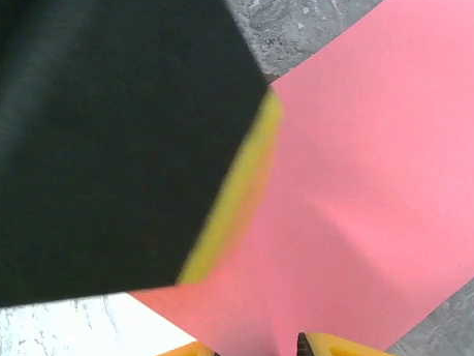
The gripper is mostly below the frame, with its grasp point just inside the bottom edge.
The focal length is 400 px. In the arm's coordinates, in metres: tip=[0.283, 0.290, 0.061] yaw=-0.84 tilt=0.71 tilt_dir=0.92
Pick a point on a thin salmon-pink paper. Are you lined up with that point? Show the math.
Thin salmon-pink paper: pixel (435, 136)
Spot straight below the gripper: (283, 339)
Offset right in the picture ≈ 0.056 m
Offset up in the picture ≈ 0.067 m
Picture right, in the arm's axes = (cos(yaw), sin(yaw)) = (cos(-0.84), sin(-0.84)) = (0.667, -0.745)
Picture up, in the arm's axes = (-sin(yaw), cos(yaw)) = (0.745, 0.667)
Move = offset right × picture right + offset up × picture up = 0.056 × (0.667, -0.745) + 0.067 × (0.745, 0.667) = (0.087, 0.003) m
Target = tip + move = (0.283, 0.290) + (0.087, 0.003) = (0.370, 0.293) m
Length of the move = √(0.087² + 0.003²) = 0.087 m
Lined up (within 0.02 m)? 0.087 ≥ 0.02, so no
